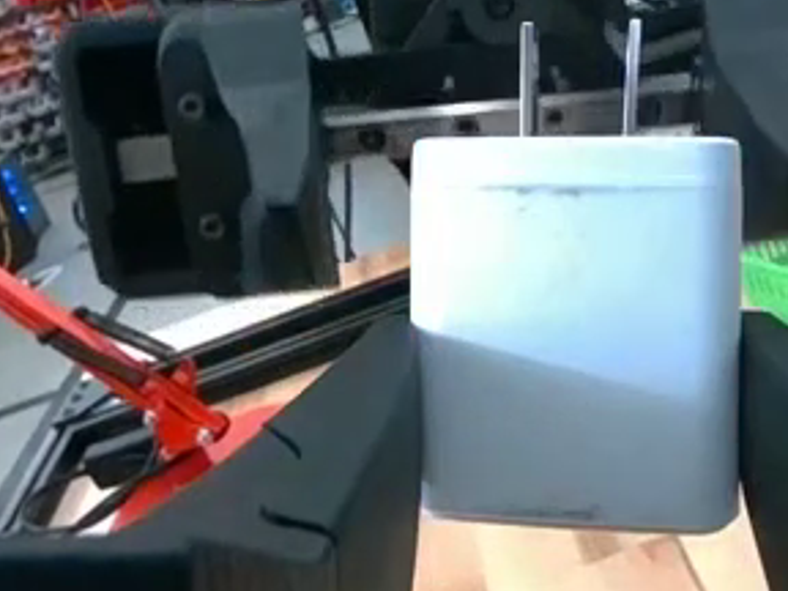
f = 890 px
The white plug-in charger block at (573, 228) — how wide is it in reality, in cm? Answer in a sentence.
Width-wise, the white plug-in charger block at (573, 228) comes in at 3.5 cm.
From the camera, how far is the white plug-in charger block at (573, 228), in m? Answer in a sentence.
Seen from the camera, the white plug-in charger block at (573, 228) lies at a depth of 0.096 m.
